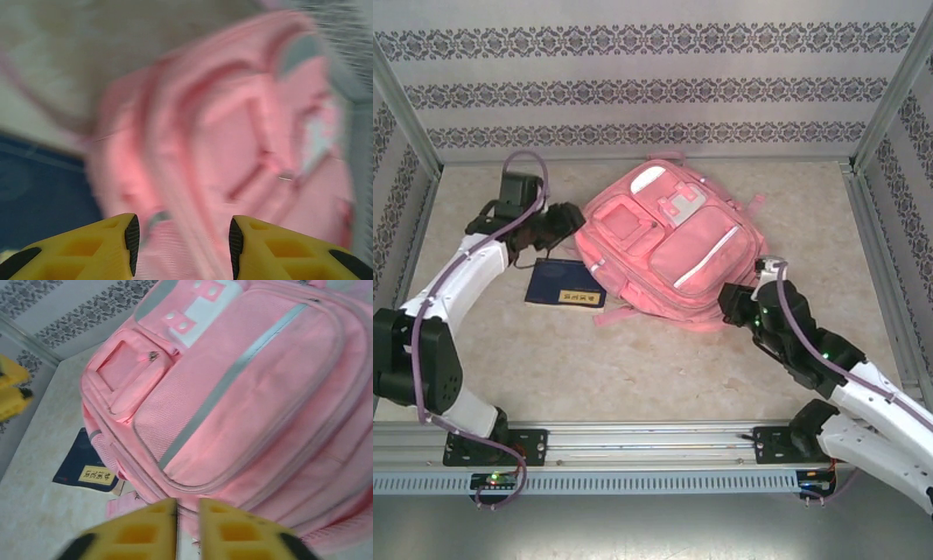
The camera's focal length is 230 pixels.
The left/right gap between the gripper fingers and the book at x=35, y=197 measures 12.9 cm left.
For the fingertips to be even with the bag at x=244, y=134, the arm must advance 12.5 cm.
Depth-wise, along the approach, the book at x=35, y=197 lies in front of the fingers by 8.5 cm.
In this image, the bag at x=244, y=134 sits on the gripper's right.
